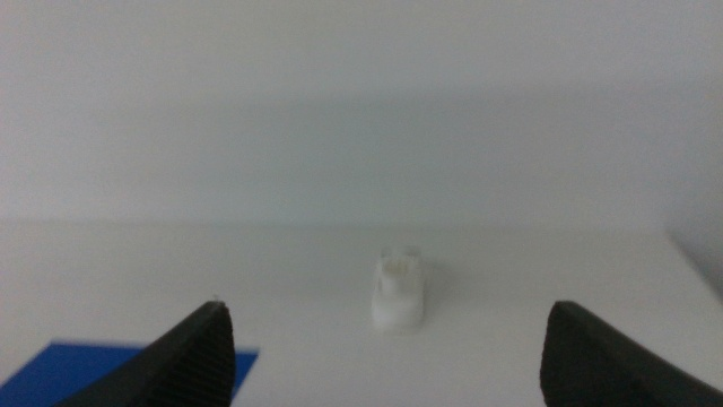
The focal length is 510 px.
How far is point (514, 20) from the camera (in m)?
0.553
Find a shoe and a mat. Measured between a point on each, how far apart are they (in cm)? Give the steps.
Shoe: pixel (400, 292), depth: about 47.9 cm
Mat: pixel (83, 366), depth: about 42.8 cm
Gap across the image: about 27.4 cm
Depth gap = 47.9 - 42.8 = 5.1 cm
Distance = sqrt(gap across the image^2 + depth gap^2) = sqrt(27.4^2 + 5.1^2) = 27.9 cm
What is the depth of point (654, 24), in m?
0.538
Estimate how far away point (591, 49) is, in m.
0.556
